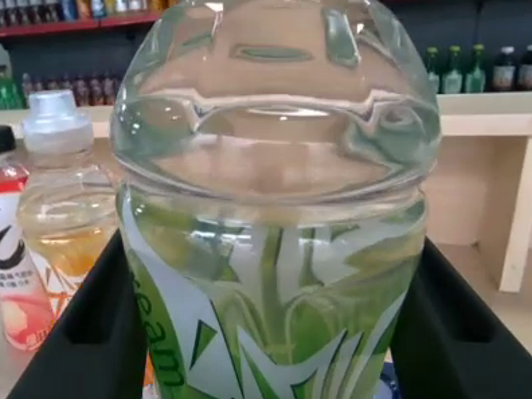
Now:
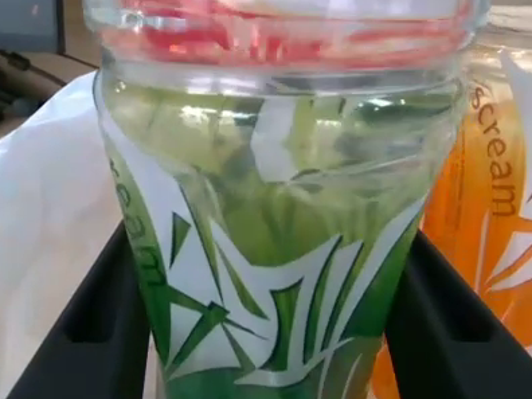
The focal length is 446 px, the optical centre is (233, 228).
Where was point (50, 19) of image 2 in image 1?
out of view
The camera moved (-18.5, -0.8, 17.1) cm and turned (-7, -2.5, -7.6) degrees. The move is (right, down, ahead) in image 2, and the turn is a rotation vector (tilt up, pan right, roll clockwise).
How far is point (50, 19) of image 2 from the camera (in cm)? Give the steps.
In image 1: out of view, so can't triangulate
Depth ≈ 41.9 cm
